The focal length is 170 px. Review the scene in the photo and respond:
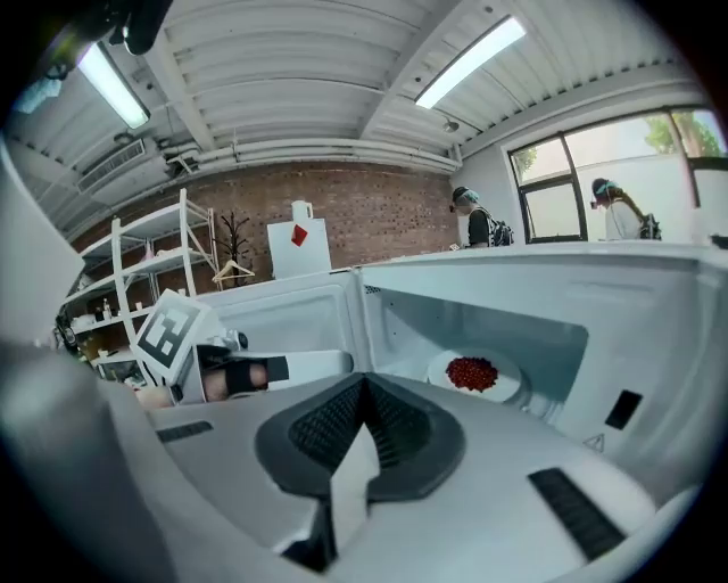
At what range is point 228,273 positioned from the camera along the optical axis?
137.3cm

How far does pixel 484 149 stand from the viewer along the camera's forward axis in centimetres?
178.9

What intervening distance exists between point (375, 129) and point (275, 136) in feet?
4.071

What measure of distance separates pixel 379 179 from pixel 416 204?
65.0 cm

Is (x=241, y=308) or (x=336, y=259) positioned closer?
(x=241, y=308)

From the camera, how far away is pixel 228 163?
1.329 meters

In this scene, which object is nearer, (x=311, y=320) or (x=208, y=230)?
(x=311, y=320)

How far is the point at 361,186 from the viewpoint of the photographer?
2036 mm

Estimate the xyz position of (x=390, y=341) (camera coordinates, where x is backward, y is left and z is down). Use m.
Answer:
(-0.290, -0.051, 0.096)

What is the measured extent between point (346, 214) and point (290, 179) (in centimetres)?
81.0

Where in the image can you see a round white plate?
(440, 371)

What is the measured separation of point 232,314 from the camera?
21.7 centimetres

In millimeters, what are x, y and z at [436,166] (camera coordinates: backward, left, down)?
(-2136, -1111, -1785)

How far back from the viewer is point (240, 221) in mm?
1650

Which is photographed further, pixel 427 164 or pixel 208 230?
pixel 427 164

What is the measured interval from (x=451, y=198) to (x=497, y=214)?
32.34 inches

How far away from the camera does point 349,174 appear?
197.8 centimetres

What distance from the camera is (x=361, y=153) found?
68.84 inches
